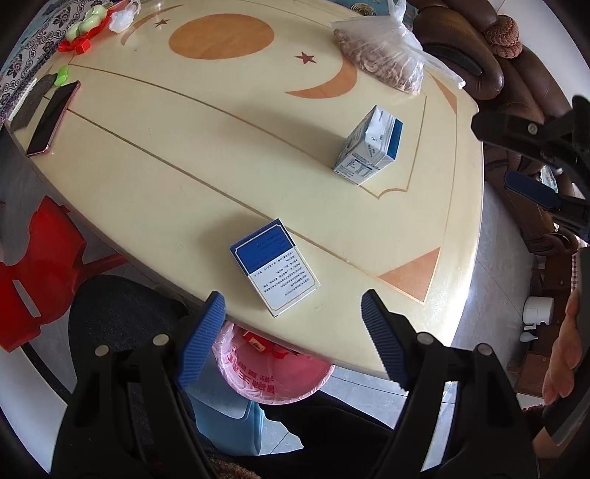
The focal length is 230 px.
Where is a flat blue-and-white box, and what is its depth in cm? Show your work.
Pixel: (275, 267)
Endpoints: (253, 232), (296, 302)
Apparent size = √((296 − 253)² + (302 − 232)²) = 82 px
Actual size ≈ 8.5 cm
Depth = focal length × actual size ÷ apparent size = 230 × 8.5 ÷ 82 = 23.8 cm
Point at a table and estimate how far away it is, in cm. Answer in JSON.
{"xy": [148, 184], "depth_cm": 22.9}
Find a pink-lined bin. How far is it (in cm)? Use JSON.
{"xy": [273, 372], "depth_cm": 52.2}
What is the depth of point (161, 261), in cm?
22.4
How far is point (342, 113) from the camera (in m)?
0.304
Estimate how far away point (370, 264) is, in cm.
28.0
